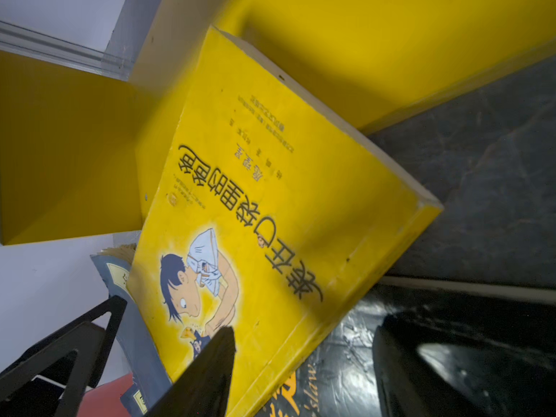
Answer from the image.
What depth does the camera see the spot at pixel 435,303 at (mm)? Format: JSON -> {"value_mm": 87}
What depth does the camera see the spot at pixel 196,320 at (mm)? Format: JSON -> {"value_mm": 153}
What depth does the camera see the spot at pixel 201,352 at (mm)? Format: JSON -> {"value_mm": 81}
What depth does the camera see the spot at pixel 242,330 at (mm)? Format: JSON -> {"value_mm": 125}
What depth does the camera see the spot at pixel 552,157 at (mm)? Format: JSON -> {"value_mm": 63}
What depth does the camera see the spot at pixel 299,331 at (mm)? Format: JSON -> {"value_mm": 100}
